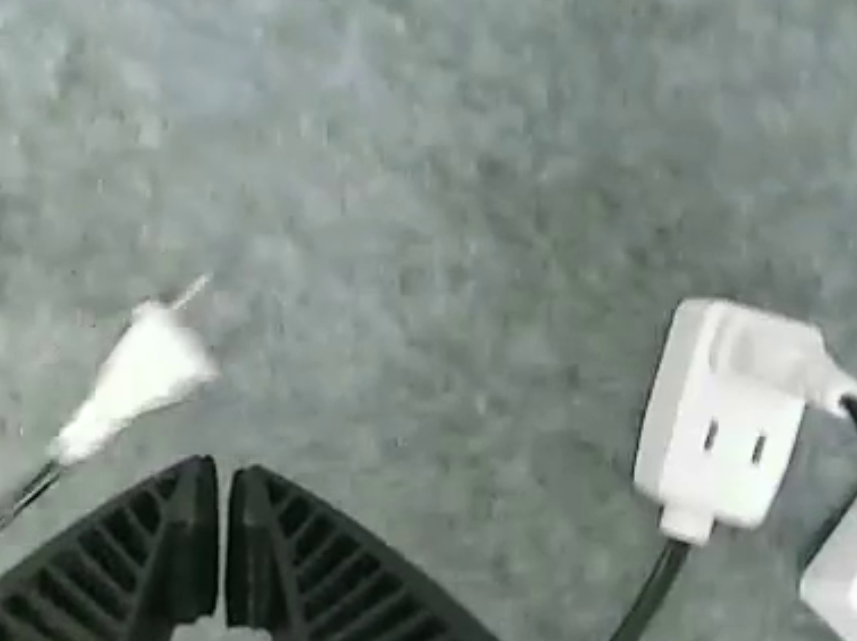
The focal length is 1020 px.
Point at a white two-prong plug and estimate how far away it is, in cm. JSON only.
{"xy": [739, 373], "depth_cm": 23.8}
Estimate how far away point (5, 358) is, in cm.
25.0
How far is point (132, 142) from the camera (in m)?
0.253
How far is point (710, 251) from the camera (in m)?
0.261
